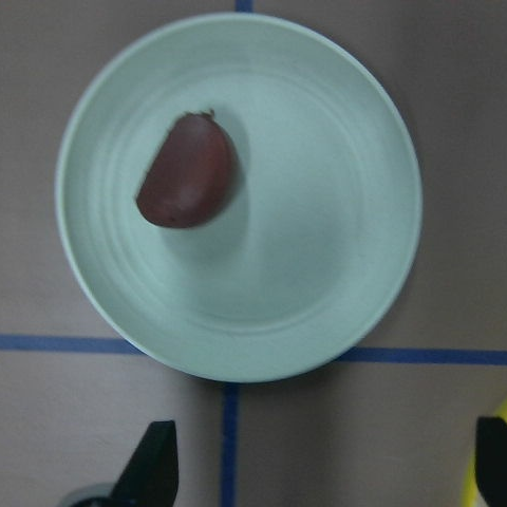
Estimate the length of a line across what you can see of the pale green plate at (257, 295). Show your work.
True span ≈ 20.0 cm
Edge pixels: (56, 197), (420, 197)
Span in the image = 420 - 56 = 364 px
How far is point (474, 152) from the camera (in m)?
0.30
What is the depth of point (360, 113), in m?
0.28
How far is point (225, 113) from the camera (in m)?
0.28
